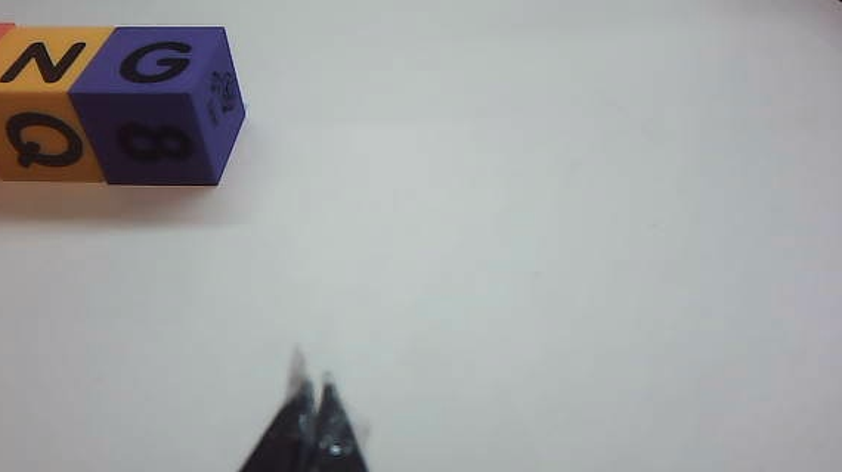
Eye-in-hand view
the yellow block @ (12, 98) depth along approach from the gripper tips = 177 mm.
the blue block @ (157, 98) L/R of the jaws = Left.
side offset from the jaws to the yellow block @ (12, 98) = Left by 143 mm.
